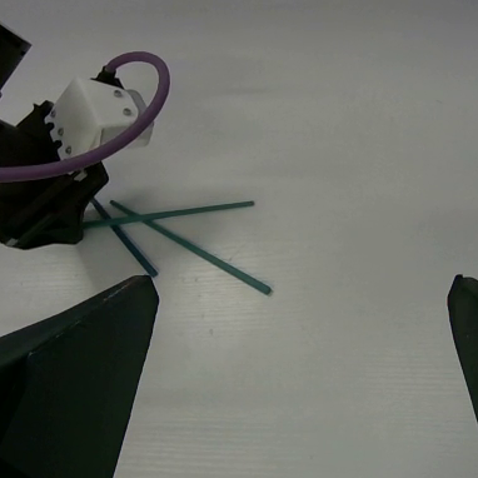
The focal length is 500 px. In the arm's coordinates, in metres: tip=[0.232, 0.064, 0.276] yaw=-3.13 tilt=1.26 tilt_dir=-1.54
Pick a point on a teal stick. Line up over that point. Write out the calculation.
Teal stick: pixel (168, 233)
Spot straight below the gripper: (325, 378)
Gap right in the image ≈ -0.145 m
Gap up in the image ≈ 0.133 m
Image right, in the arm's axes = (cos(yaw), sin(yaw)) = (cos(-3.13), sin(-3.13)) = (-1.000, -0.012)
Image up, in the arm's axes = (-sin(yaw), cos(yaw)) = (0.012, -1.000)
Move = gap right × image right + gap up × image up = -0.145 × (-1.000, -0.012) + 0.133 × (0.012, -1.000) = (0.147, -0.131) m
New position = tip + move = (0.232, 0.064) + (0.147, -0.131) = (0.379, -0.067) m
Distance to move = √(0.147² + (-0.131)²) = 0.197 m
Lined up before the move (within 0.02 m)? 0.197 ≥ 0.02, so no
